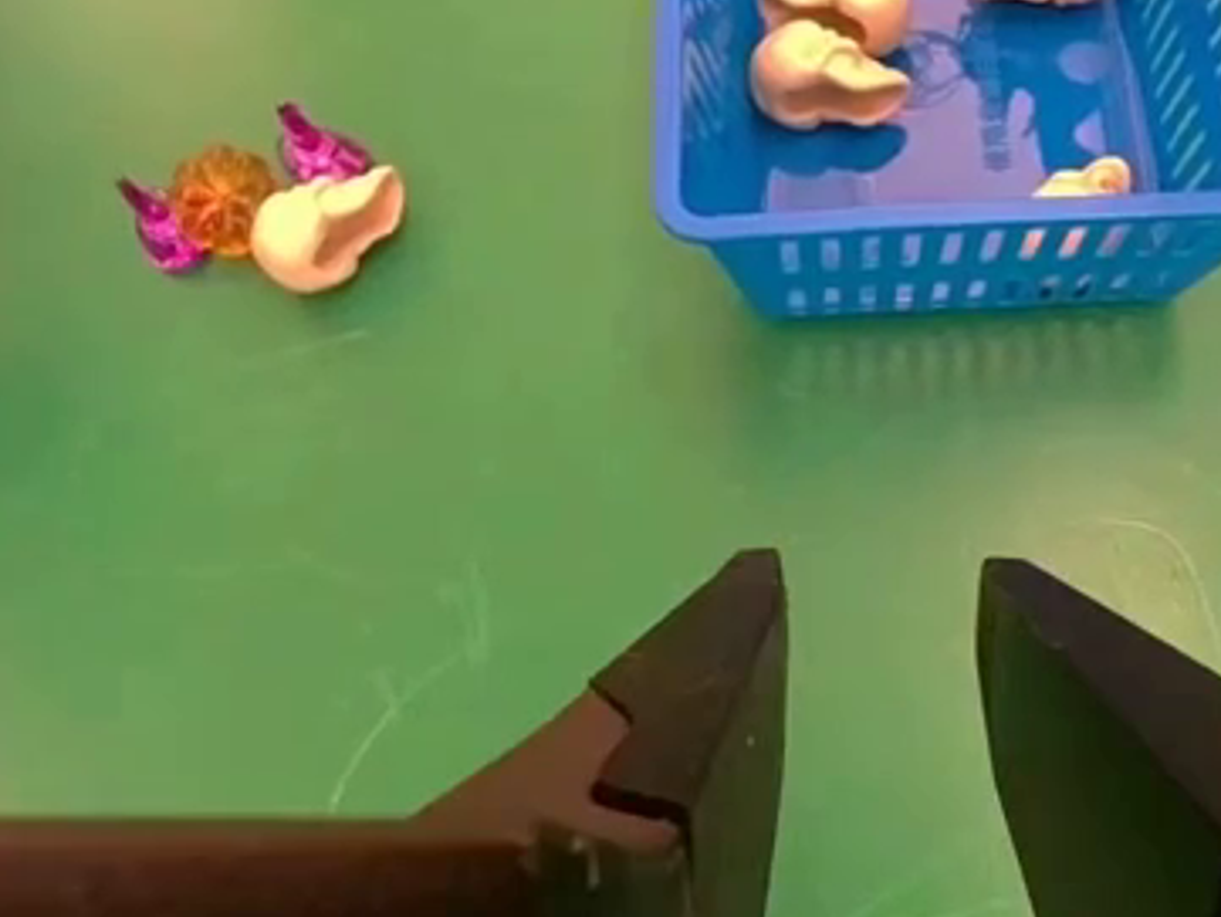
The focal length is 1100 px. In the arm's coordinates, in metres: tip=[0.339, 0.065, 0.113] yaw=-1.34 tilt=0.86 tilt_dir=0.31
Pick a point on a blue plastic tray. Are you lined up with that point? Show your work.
Blue plastic tray: at (857, 221)
Where the gripper would land if lowered vertically: (885, 778)
Error right in the picture ≈ -0.001 m
Error up in the picture ≈ 0.077 m
Picture right, in the arm's axes = (cos(yaw), sin(yaw)) = (cos(-1.34), sin(-1.34)) = (0.229, -0.973)
Picture up, in the arm's axes = (-sin(yaw), cos(yaw)) = (0.973, 0.229)
Move = error right · picture right + error up · picture up = -0.001 · (0.229, -0.973) + 0.077 · (0.973, 0.229) = (0.075, 0.019) m
Goal = tip + move = (0.339, 0.065) + (0.075, 0.019) = (0.414, 0.084) m
Length of the move = √(0.075² + 0.019²) = 0.077 m
Lined up (within 0.02 m)? 0.077 ≥ 0.02, so no
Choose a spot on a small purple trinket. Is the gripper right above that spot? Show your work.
Small purple trinket: at (323, 153)
Where the gripper would land if lowered vertically: (885, 778)
Error right in the picture ≈ -0.122 m
Error up in the picture ≈ 0.135 m
Picture right, in the arm's axes = (cos(yaw), sin(yaw)) = (cos(-1.34), sin(-1.34)) = (0.229, -0.973)
Picture up, in the arm's axes = (-sin(yaw), cos(yaw)) = (0.973, 0.229)
Move = error right · picture right + error up · picture up = -0.122 · (0.229, -0.973) + 0.135 · (0.973, 0.229) = (0.103, 0.150) m
Goal = tip + move = (0.339, 0.065) + (0.103, 0.150) = (0.442, 0.215) m
Length of the move = √(0.103² + 0.150²) = 0.182 m
Lined up (within 0.02 m)? 0.182 ≥ 0.02, so no
